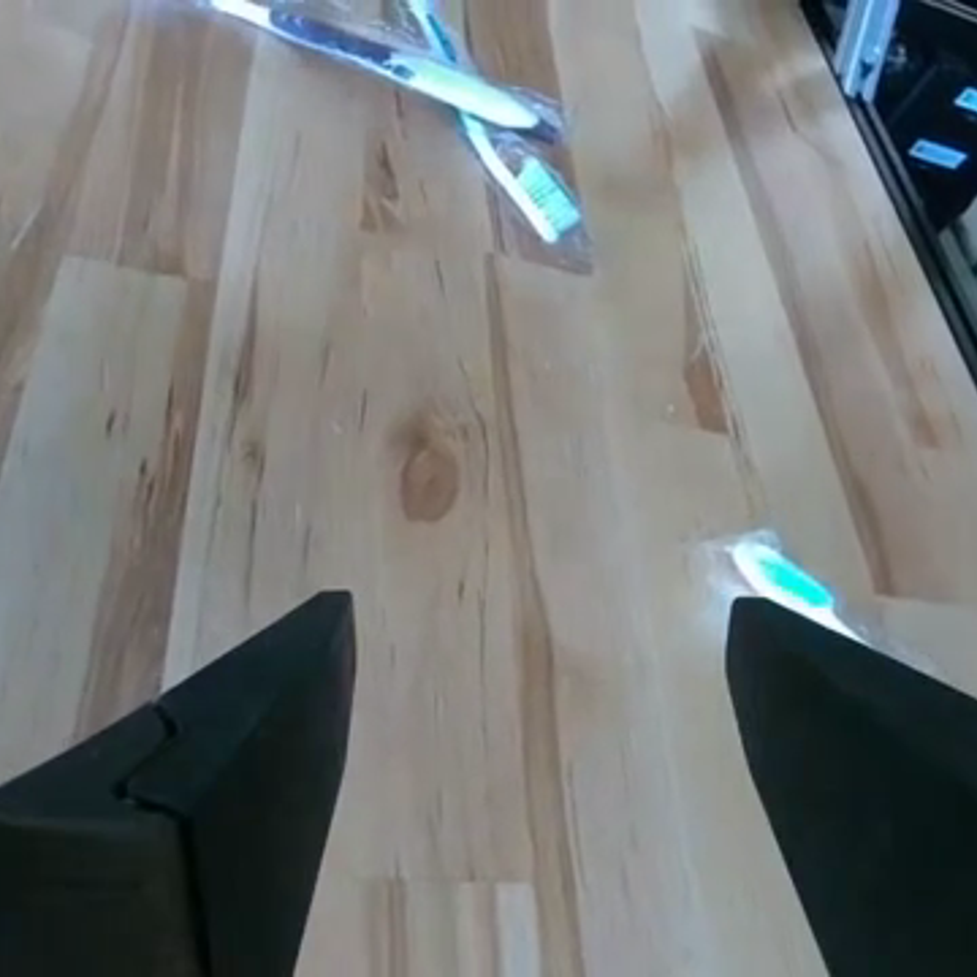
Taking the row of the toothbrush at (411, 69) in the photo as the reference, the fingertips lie below it.
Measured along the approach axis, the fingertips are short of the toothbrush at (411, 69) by 0.28 m.
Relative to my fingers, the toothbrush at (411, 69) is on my left.
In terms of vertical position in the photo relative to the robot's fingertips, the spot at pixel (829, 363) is further up.
